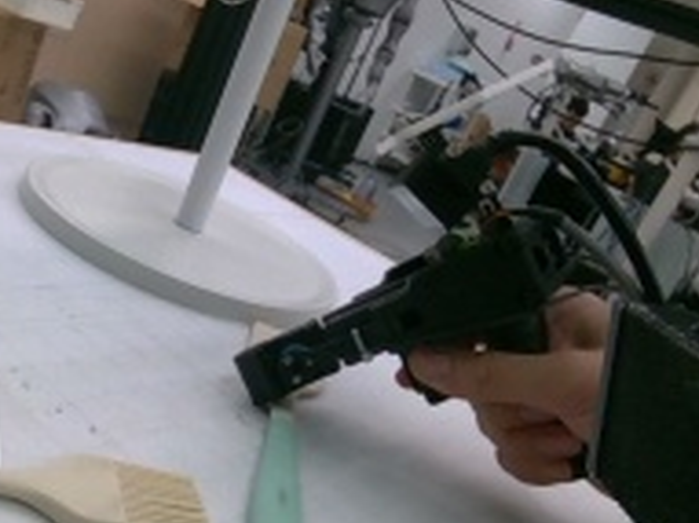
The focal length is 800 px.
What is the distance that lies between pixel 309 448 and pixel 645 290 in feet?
0.487

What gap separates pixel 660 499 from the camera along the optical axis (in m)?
0.095

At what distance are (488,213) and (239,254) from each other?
20.5 centimetres

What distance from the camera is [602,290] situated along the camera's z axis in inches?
13.67

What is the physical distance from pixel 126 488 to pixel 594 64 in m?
4.910

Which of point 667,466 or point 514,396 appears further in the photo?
point 514,396

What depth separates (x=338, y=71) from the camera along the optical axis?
3.668 meters

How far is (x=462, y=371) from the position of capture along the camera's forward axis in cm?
32.0

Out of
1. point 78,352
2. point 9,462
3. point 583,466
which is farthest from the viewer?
point 583,466

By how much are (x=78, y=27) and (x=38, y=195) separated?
2.897 metres

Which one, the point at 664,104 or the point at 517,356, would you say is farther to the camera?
the point at 664,104

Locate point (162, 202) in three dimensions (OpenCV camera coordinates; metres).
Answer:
(-0.123, -0.039, 0.514)

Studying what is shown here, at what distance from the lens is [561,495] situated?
0.409 metres

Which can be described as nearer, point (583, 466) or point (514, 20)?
point (583, 466)

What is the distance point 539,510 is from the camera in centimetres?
38.1

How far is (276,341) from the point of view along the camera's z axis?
1.091 feet

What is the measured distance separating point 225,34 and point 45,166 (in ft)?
3.838

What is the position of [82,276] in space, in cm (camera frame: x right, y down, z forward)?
(-13.2, 0.7, 37.8)

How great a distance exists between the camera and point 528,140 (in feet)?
1.044

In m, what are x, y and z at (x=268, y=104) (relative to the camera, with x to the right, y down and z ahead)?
(-0.361, -0.681, 3.485)

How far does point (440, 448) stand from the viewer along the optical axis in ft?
1.284

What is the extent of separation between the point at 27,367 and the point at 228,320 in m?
0.145

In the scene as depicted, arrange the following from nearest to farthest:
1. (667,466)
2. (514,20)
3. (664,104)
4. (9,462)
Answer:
(667,466)
(9,462)
(664,104)
(514,20)
